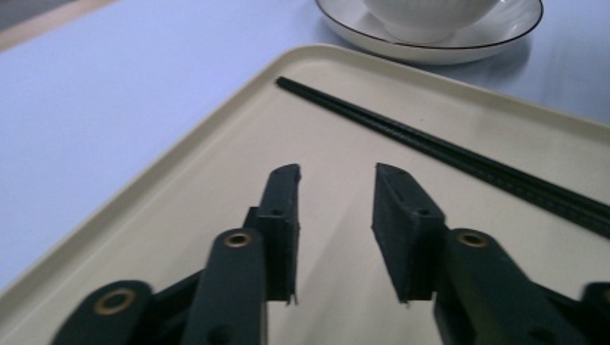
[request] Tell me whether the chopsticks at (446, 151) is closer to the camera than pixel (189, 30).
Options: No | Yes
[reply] Yes
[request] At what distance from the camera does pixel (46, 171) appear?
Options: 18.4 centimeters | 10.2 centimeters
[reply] 18.4 centimeters
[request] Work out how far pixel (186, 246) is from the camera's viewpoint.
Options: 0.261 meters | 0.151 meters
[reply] 0.151 meters
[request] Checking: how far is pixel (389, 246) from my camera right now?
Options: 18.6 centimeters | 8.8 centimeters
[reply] 8.8 centimeters
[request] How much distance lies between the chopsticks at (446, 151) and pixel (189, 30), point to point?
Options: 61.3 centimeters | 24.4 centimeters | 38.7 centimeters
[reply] 24.4 centimeters
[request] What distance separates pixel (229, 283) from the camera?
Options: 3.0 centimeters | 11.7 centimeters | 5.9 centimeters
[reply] 5.9 centimeters
